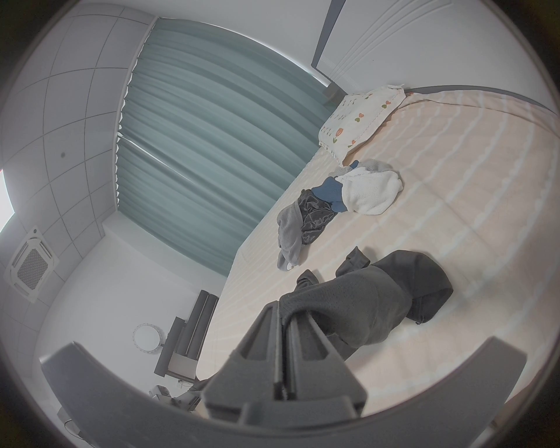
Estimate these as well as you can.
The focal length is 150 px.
[request] Compute the depth of pixel (256, 120) in camera coordinates.
[a] 2.3 ft [b] 4.3 ft
[reply] b
[request] Pixel (297, 195) is further than pixel (362, 212) by how much?
[a] 2.0 ft [b] 1.0 ft
[reply] a
[request] please estimate depth for pixel (294, 177)
[a] 5.3 ft [b] 8.0 ft
[reply] a
[request] Which of these is closer to the viewer: pixel (207, 182) or pixel (215, 300)?
[a] pixel (207, 182) [b] pixel (215, 300)
[reply] a
[request] In the actual world, pixel (337, 223) is how far from pixel (297, 195)?
[a] 1.8 ft [b] 3.7 ft [c] 0.8 ft [d] 7.9 ft
[reply] a
[request] How far from the camera would you say pixel (337, 223) is?
[a] 1.0 ft [b] 1.5 ft [c] 0.5 ft [d] 0.7 ft
[reply] b
[request] What's the 3D distance pixel (362, 212) to pixel (215, 300)?
[a] 5.9 ft [b] 9.7 ft
[reply] b
